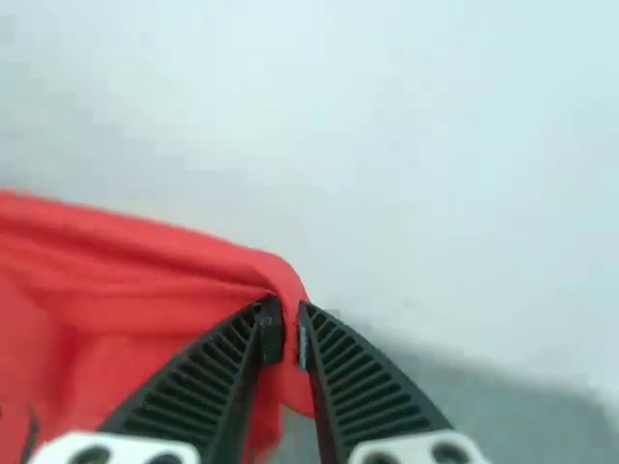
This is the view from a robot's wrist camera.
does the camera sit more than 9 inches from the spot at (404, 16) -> yes
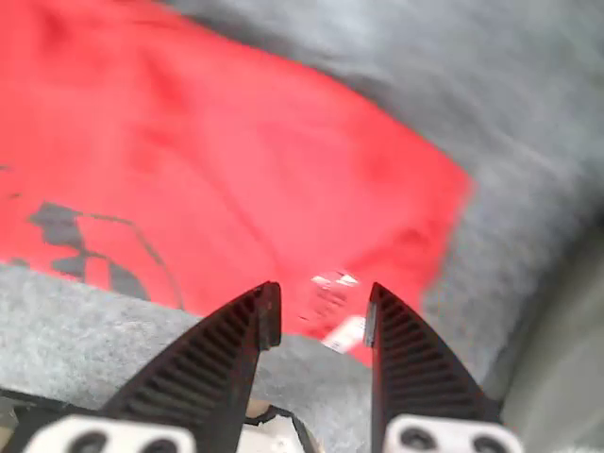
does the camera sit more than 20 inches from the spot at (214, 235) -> no
